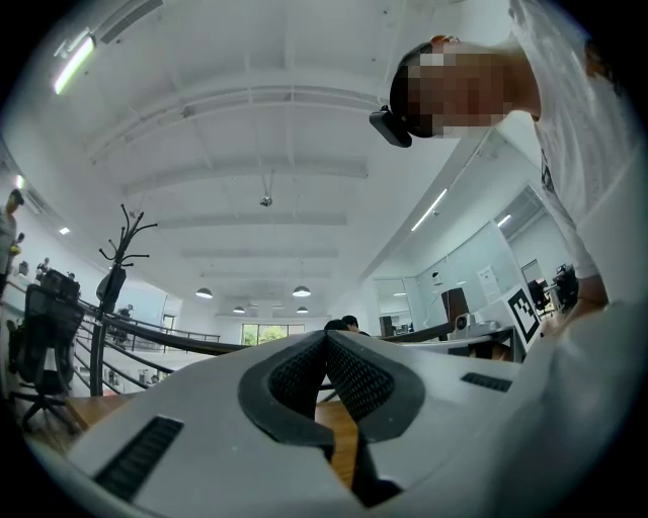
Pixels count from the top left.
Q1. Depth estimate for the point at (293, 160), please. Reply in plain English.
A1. From the viewpoint of this photo, the point at (293, 160) is 2.7 m away.

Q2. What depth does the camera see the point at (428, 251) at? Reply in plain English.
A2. Relative to the camera, the point at (428, 251) sits at a depth of 4.0 m.

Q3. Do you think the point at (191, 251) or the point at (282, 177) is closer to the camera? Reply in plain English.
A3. Between the point at (191, 251) and the point at (282, 177), the one closer to the camera is the point at (282, 177).

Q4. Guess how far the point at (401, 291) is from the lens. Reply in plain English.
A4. Along the camera's viewing axis, the point at (401, 291) is 4.6 m out.

